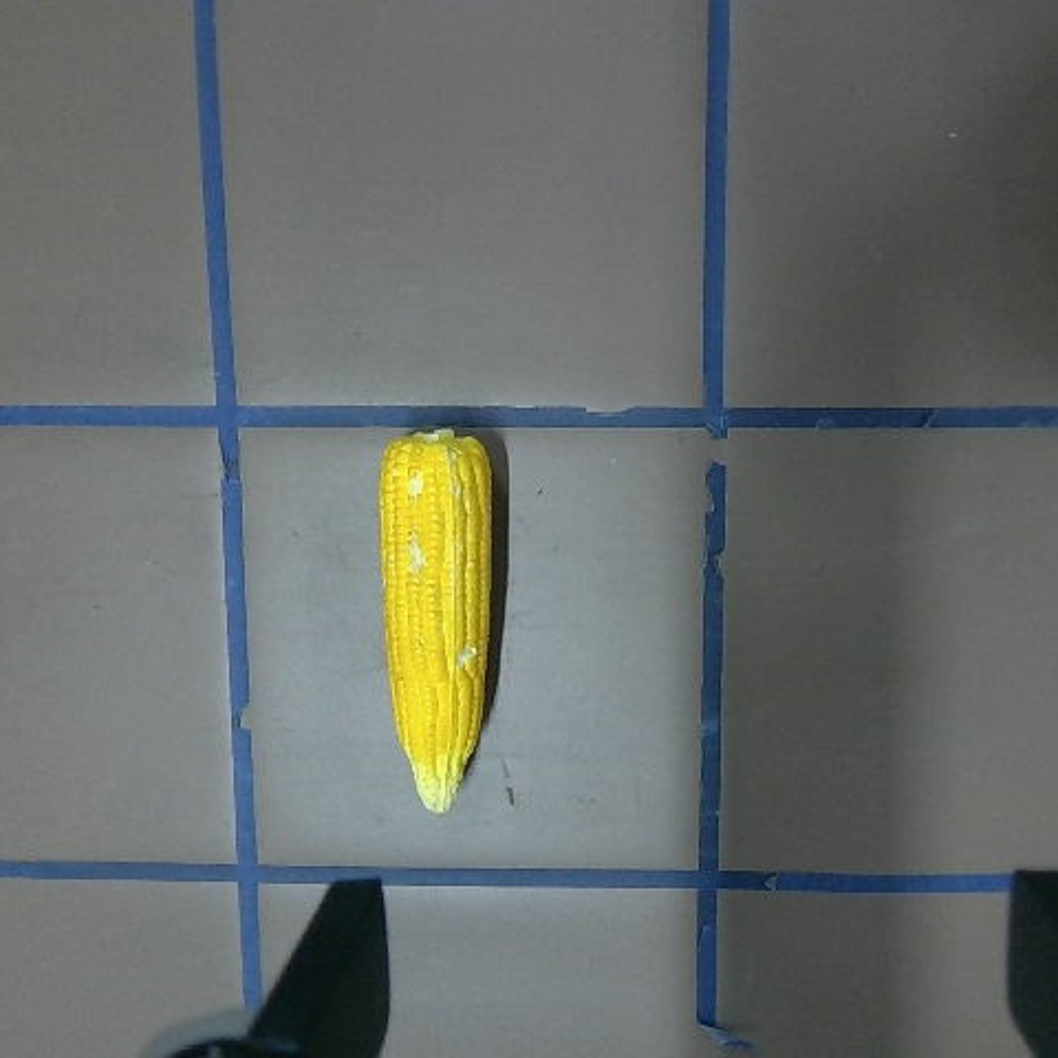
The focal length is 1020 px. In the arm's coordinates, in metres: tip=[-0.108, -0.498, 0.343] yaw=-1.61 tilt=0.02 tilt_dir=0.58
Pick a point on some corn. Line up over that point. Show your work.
Corn: at (435, 486)
Going straight down, the gripper lands at: (650, 583)
Error right in the picture ≈ -0.096 m
Error up in the picture ≈ 0.052 m
Picture right, in the arm's axes = (cos(yaw), sin(yaw)) = (cos(-1.61), sin(-1.61)) = (-0.039, -0.999)
Picture up, in the arm's axes = (-sin(yaw), cos(yaw)) = (0.999, -0.039)
Move = error right * picture right + error up * picture up = -0.096 * (-0.039, -0.999) + 0.052 * (0.999, -0.039) = (0.056, 0.094) m
Target = tip + move = (-0.108, -0.498) + (0.056, 0.094) = (-0.052, -0.404) m
Distance to move = sqrt(0.056^2 + 0.094^2) = 0.109 m
Lined up to begin with (within 0.02 m)? 0.109 >= 0.02, so no
